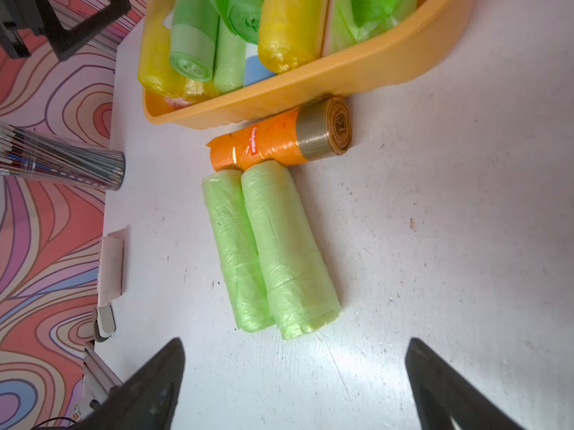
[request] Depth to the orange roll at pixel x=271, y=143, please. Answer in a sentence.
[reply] Seen from the camera, the orange roll at pixel x=271, y=143 lies at a depth of 21.6 cm.
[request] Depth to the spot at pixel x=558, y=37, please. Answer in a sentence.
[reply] Seen from the camera, the spot at pixel x=558, y=37 lies at a depth of 13.5 cm.
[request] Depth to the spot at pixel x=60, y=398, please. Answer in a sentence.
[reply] Seen from the camera, the spot at pixel x=60, y=398 lies at a depth of 58.2 cm.
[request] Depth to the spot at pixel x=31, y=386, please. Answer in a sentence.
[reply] Seen from the camera, the spot at pixel x=31, y=386 lies at a depth of 54.8 cm.
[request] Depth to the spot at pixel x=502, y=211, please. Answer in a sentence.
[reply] Seen from the camera, the spot at pixel x=502, y=211 lies at a depth of 14.6 cm.
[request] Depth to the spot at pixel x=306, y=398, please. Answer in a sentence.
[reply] Seen from the camera, the spot at pixel x=306, y=398 lies at a depth of 22.3 cm.
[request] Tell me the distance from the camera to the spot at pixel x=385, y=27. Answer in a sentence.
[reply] The camera sees the spot at pixel x=385, y=27 at a depth of 14.2 cm.
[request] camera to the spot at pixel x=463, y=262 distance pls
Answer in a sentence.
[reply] The depth of the spot at pixel x=463, y=262 is 15.6 cm.
